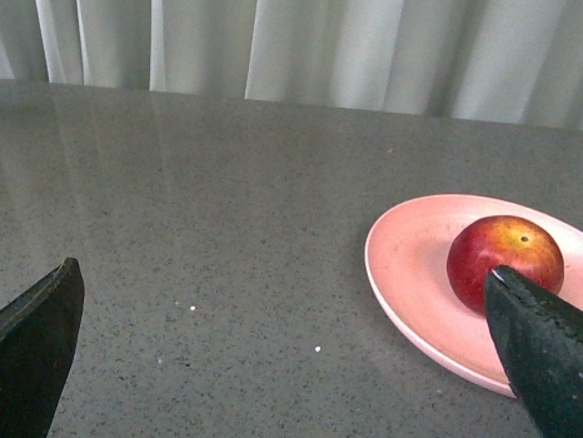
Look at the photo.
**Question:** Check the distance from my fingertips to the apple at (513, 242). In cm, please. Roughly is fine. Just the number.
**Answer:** 34

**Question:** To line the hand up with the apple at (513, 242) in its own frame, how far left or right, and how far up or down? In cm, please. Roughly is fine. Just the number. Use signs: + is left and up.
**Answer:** -20, -16

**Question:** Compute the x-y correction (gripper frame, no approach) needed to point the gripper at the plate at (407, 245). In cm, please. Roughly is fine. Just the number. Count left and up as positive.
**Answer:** -15, -22

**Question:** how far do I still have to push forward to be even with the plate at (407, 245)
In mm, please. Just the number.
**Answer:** 290

